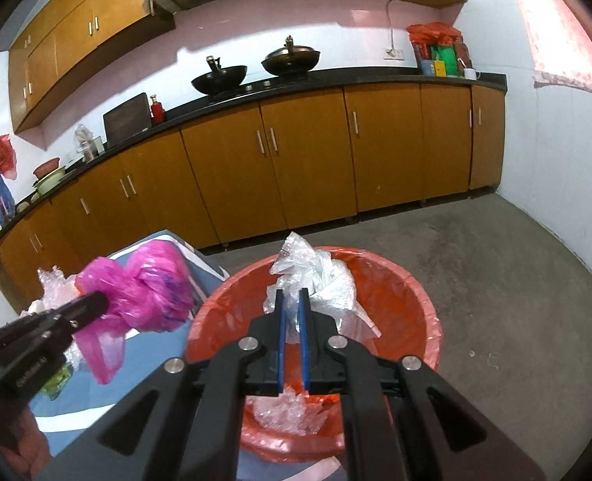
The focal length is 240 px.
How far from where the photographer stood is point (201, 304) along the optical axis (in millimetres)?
374

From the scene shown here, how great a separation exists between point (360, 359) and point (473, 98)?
1.506m

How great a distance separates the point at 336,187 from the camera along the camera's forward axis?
115.1cm

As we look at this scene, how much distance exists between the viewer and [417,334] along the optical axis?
0.735 feet

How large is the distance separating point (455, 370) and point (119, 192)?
165.3 cm

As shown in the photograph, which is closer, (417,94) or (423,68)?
(417,94)

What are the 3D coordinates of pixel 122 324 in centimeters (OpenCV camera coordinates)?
(-12.2, 5.9, 12.8)

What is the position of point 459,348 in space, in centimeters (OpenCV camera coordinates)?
(53.1, 35.0, 58.1)

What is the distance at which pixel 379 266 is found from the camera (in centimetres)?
30.2

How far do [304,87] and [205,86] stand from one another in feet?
1.749

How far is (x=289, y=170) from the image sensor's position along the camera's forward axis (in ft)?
3.544

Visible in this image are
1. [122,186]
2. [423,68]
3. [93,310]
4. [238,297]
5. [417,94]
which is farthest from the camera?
[423,68]

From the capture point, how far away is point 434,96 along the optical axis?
89.6 cm

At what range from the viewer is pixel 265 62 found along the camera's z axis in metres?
1.005

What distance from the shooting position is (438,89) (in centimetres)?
87.4

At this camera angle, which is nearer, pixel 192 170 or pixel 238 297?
pixel 238 297

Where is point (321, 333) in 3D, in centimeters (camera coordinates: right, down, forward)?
(1.0, 3.5, 8.6)

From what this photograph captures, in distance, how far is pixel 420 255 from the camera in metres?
0.982

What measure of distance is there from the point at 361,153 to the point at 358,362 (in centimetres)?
113.1

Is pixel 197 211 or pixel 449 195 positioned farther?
pixel 449 195

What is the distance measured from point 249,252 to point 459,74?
71.20 inches

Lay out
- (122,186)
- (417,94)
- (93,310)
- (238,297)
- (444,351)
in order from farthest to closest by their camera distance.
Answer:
(122,186) > (417,94) > (444,351) > (238,297) > (93,310)

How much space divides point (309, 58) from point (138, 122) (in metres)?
1.200
